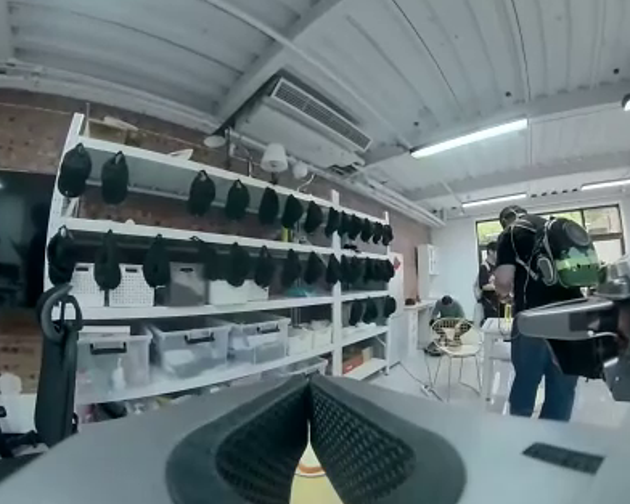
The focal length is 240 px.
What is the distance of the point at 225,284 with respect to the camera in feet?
4.506

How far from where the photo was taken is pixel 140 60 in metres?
1.439

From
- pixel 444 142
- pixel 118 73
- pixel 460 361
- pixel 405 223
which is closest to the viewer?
pixel 118 73

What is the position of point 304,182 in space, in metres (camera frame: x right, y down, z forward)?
(-0.127, -0.874, 2.967)

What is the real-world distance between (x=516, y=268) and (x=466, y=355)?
3.624 ft

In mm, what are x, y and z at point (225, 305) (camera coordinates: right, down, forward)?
(-534, 325, 1386)

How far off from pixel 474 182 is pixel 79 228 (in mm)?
5099

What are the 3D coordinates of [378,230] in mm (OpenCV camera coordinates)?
(713, -244, 2683)

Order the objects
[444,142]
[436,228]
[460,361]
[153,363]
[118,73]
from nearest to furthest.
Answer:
[153,363] < [118,73] < [444,142] < [460,361] < [436,228]

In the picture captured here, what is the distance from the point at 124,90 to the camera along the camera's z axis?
1.436m

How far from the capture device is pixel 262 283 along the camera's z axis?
63.44 inches

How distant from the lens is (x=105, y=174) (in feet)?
3.034

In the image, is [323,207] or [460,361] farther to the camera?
[460,361]

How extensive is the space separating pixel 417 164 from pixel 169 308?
12.324ft

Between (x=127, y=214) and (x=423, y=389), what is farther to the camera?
(x=423, y=389)

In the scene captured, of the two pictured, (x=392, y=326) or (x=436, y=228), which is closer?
(x=392, y=326)

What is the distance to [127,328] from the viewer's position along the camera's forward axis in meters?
0.974

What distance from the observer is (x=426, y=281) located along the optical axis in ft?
16.027

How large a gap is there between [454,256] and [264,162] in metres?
4.979

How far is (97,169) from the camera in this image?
45.00 inches

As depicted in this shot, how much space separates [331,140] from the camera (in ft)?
7.975

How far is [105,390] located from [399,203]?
4.406 m

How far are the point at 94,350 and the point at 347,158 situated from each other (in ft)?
9.406
